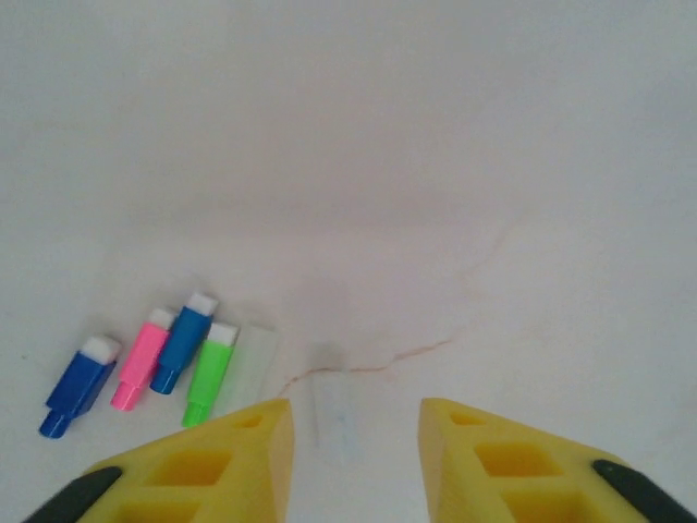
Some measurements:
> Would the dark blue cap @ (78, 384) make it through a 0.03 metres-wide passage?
yes
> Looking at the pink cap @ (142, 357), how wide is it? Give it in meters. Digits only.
0.011
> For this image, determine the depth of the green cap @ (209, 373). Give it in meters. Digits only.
0.168
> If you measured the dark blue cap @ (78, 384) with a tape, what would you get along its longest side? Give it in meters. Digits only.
0.042
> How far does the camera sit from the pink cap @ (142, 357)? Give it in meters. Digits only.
0.165
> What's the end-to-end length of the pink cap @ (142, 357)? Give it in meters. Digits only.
0.042
